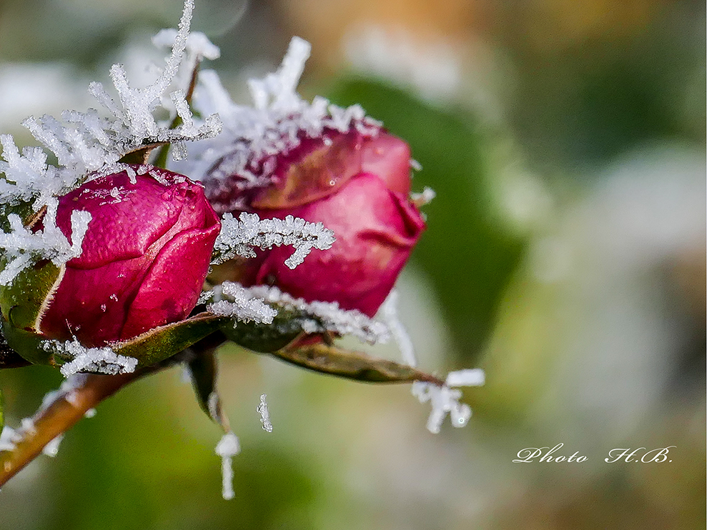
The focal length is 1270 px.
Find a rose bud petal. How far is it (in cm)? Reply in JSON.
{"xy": [344, 207], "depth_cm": 12.1}
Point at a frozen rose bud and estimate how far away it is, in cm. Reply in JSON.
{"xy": [120, 261], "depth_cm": 10.4}
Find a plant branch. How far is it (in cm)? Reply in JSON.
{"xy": [20, 454], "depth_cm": 13.3}
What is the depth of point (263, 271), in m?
0.12
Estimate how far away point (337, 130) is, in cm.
12.3
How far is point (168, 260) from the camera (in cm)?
10.4
